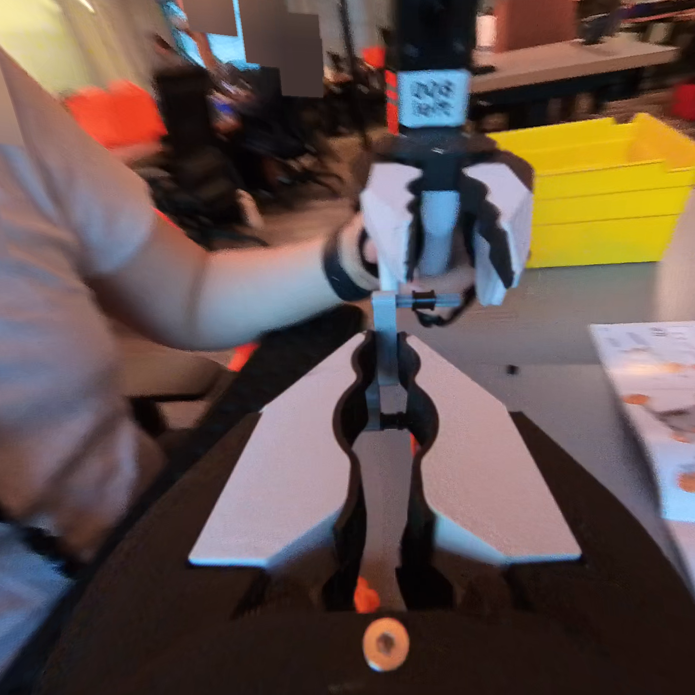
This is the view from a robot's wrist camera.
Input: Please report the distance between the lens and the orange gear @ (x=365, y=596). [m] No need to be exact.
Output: Its depth is about 0.18 m.
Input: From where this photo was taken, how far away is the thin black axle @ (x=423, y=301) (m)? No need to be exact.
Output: About 0.14 m from the camera.
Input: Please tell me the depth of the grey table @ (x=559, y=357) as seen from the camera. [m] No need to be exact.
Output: Maybe 0.30 m.
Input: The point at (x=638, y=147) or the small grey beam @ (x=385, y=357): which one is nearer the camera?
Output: The small grey beam @ (x=385, y=357).
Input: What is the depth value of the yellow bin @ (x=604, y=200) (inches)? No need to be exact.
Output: The camera is 14 in from the yellow bin @ (x=604, y=200).
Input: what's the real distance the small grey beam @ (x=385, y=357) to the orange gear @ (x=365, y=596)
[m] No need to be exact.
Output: roughly 0.12 m
